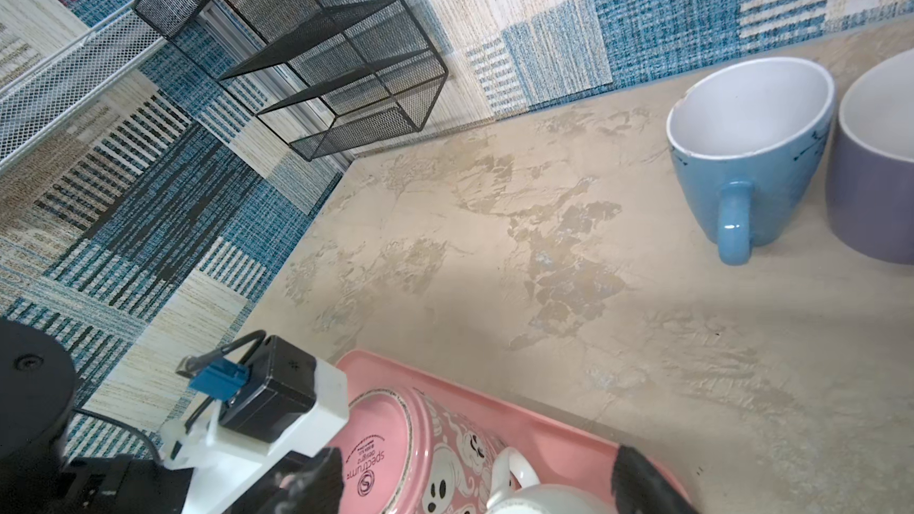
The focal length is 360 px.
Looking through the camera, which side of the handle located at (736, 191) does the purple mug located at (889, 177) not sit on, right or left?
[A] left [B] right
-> A
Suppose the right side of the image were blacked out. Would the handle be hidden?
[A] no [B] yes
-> B
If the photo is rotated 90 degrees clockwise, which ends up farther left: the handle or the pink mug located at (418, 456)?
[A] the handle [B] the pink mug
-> B
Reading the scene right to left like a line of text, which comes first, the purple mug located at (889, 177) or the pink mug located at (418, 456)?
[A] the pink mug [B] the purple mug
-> B
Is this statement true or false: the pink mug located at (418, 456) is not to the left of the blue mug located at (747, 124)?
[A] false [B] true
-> A
